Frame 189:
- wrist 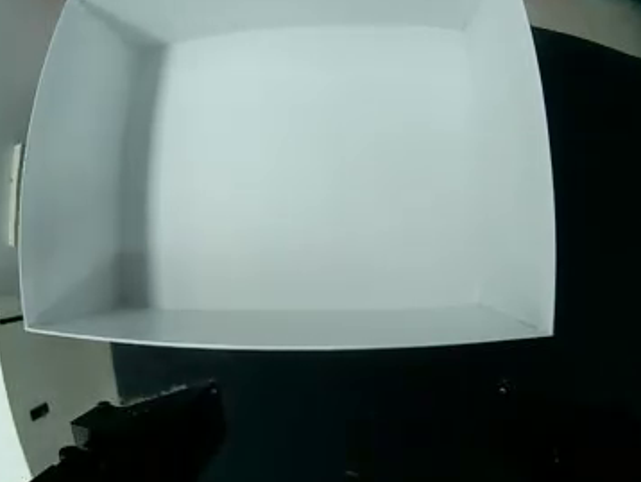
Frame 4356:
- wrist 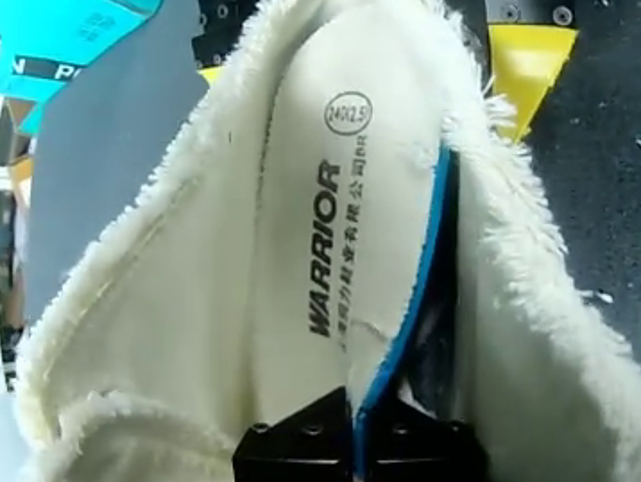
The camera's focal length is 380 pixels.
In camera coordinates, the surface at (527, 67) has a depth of 0.07 m.
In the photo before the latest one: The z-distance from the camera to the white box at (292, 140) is 0.35 m.
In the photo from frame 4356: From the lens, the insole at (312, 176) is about 0.10 m away.
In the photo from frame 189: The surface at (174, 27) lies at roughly 0.34 m from the camera.
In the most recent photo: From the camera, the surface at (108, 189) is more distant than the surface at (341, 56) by 0.14 m.
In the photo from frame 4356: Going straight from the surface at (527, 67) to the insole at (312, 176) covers 0.06 m.
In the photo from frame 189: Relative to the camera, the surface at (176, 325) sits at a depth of 0.27 m.
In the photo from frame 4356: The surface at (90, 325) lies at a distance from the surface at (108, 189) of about 0.21 m.
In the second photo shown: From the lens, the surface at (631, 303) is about 0.08 m away.
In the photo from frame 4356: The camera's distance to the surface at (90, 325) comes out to 0.06 m.
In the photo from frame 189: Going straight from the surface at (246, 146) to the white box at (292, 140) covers 0.05 m.
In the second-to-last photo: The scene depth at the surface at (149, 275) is 0.36 m.
